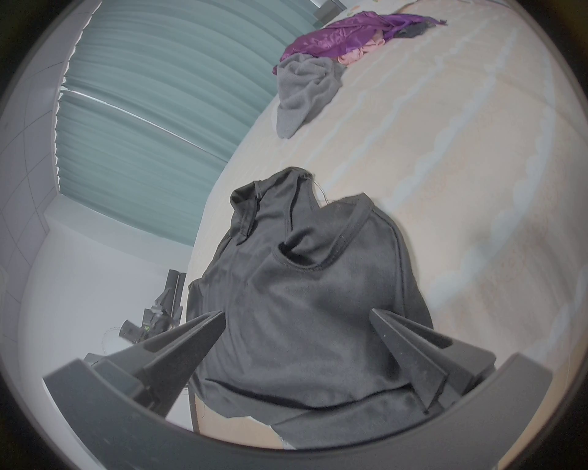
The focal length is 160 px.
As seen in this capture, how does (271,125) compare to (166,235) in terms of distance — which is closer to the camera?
(271,125)

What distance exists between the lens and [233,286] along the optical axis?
25.7cm

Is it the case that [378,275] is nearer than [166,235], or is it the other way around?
[378,275]

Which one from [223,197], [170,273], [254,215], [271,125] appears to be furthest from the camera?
[170,273]

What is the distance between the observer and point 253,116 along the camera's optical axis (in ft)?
3.975

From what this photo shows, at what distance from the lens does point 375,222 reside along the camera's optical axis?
0.116 metres

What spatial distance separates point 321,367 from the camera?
99 millimetres

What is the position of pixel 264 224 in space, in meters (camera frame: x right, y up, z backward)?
(-0.050, 0.018, -0.264)

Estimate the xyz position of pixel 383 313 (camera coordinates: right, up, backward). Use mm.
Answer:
(52, -45, -78)

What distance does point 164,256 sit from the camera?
1.963 metres

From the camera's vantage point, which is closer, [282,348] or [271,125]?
[282,348]

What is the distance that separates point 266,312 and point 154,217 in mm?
2475

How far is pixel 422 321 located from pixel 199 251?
32.74 inches

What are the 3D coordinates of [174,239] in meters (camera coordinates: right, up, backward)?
(-1.866, -0.061, -2.124)

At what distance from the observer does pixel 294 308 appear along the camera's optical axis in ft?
0.464

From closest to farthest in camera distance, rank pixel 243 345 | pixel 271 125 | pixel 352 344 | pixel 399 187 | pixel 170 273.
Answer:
1. pixel 352 344
2. pixel 399 187
3. pixel 243 345
4. pixel 271 125
5. pixel 170 273

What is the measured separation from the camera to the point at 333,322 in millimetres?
110

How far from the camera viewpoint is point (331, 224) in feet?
0.456

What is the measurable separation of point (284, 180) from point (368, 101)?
0.584ft

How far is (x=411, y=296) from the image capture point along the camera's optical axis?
82 millimetres

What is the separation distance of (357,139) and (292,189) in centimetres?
11.2

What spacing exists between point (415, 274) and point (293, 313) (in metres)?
0.108

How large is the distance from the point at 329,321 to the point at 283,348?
60 millimetres
